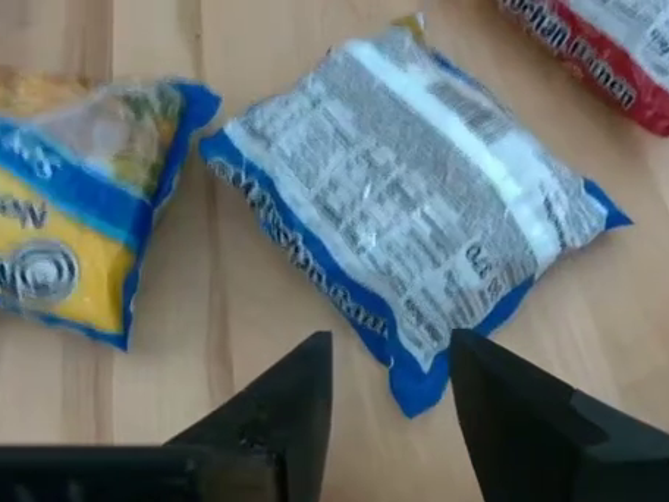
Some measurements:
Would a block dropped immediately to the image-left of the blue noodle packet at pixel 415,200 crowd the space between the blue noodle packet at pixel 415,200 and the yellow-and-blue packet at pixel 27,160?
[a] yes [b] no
[a] yes
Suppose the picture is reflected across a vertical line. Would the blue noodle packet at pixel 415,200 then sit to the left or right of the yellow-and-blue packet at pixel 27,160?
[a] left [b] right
[a] left
